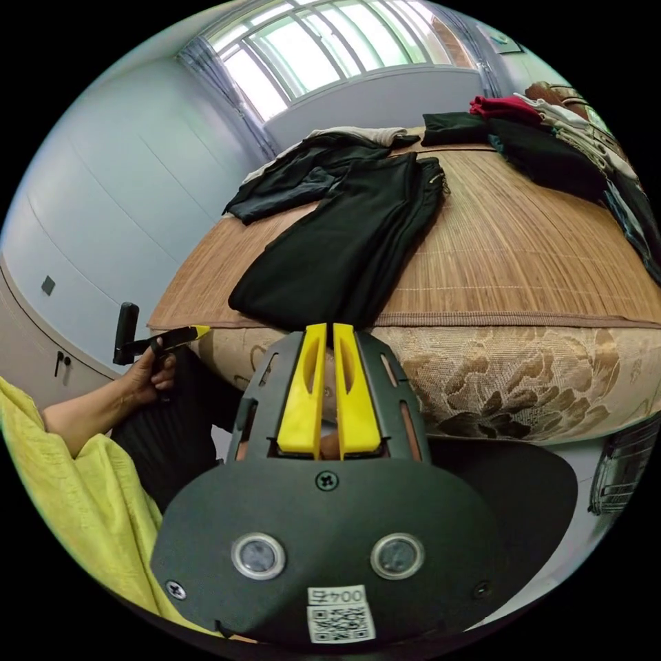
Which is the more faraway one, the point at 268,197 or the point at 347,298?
the point at 268,197
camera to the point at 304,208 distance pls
~49.1 cm
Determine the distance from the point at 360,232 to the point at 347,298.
~12.9 cm
